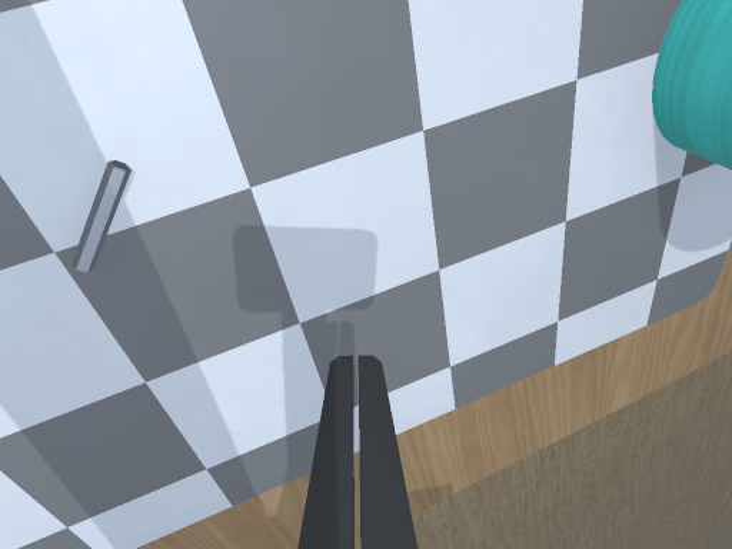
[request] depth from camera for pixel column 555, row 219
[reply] ~20.2 centimeters
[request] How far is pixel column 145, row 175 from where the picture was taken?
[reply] ~13.8 centimeters
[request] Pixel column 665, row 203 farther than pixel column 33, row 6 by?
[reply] ~10.9 centimeters
